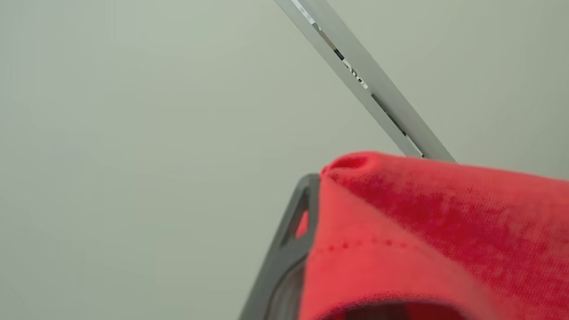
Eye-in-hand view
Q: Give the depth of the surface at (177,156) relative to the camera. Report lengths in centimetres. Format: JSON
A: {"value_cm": 52.2}
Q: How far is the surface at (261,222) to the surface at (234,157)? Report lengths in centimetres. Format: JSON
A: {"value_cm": 9.6}
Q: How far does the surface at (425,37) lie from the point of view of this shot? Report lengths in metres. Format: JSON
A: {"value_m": 0.740}
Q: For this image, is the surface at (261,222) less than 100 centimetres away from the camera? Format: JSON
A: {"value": true}
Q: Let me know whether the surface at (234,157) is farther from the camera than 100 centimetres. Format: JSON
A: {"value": false}
